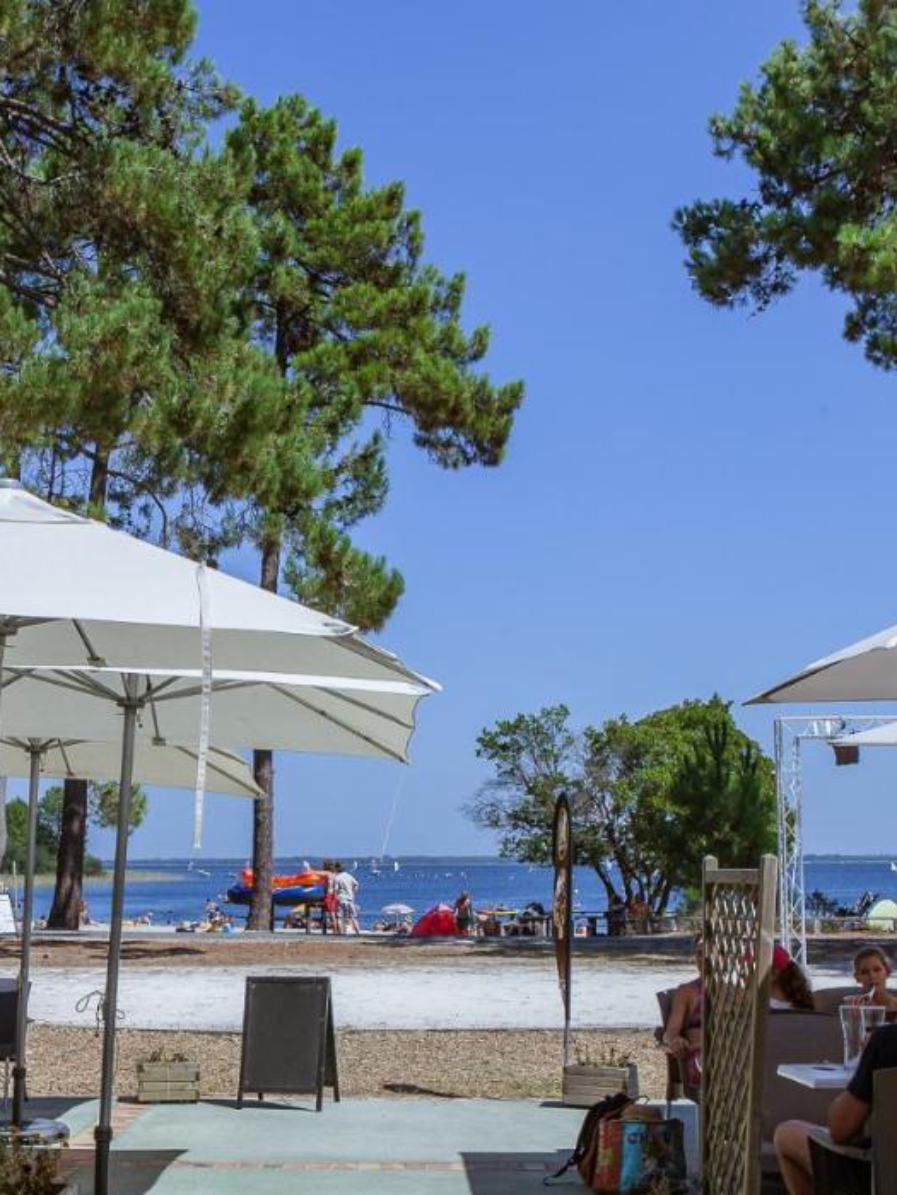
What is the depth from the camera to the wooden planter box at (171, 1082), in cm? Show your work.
Opposite edges: (135, 1082), (199, 1081)
Real span across the line of sight ≈ 36.5 cm
Span in the image = √((199 − 135)² + (1082 − 1081)²) = 64 px
Focal length ≈ 1990 px
Distance = focal length × real span ÷ span in the image = 1990 × 36.5 ÷ 64 = 1134.9 cm
